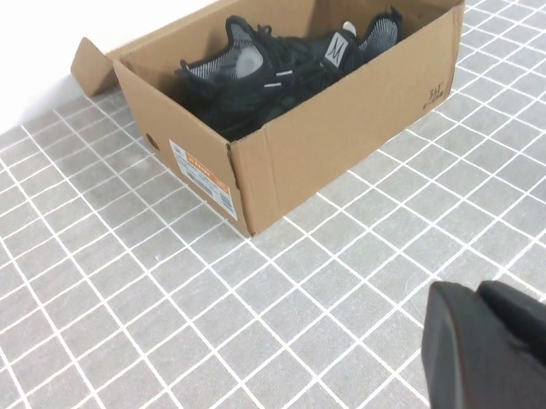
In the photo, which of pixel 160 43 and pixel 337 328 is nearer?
pixel 337 328

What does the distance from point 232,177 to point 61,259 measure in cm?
21.0

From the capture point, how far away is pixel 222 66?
613mm

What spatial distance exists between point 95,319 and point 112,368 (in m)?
0.056

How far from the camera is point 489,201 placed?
1.705 feet

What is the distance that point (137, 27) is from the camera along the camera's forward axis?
2.420 feet

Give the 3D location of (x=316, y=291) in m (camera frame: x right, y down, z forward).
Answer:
(0.042, 0.074, 0.470)

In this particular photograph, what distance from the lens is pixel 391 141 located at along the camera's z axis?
595 millimetres

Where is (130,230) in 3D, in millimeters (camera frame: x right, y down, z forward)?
(-148, 20, 550)

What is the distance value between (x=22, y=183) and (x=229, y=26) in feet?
1.020

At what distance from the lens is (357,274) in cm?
47.6

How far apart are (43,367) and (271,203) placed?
0.251m

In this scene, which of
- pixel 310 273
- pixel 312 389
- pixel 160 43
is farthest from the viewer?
pixel 160 43

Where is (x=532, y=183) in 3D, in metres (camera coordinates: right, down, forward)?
(0.268, -0.028, 0.529)

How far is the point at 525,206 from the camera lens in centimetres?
50.9

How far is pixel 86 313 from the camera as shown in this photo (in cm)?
48.5

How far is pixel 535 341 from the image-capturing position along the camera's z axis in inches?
3.46

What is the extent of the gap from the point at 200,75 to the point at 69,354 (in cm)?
33.3

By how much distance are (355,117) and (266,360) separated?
25.2 centimetres

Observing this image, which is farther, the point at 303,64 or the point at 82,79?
the point at 82,79

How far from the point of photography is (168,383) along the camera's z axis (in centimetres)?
42.8

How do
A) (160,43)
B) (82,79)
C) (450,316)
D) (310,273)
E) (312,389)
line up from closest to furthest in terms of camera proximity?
(450,316) < (312,389) < (310,273) < (160,43) < (82,79)
